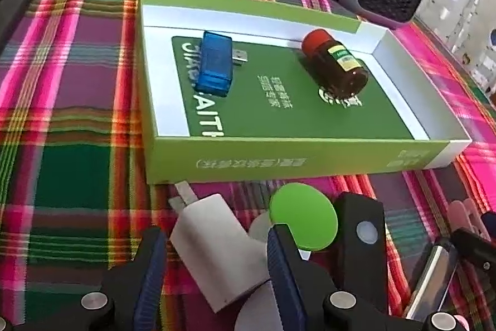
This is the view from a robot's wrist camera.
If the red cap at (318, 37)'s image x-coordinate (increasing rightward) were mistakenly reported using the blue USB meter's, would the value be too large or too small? too small
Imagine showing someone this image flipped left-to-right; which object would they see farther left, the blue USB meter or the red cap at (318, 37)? the red cap
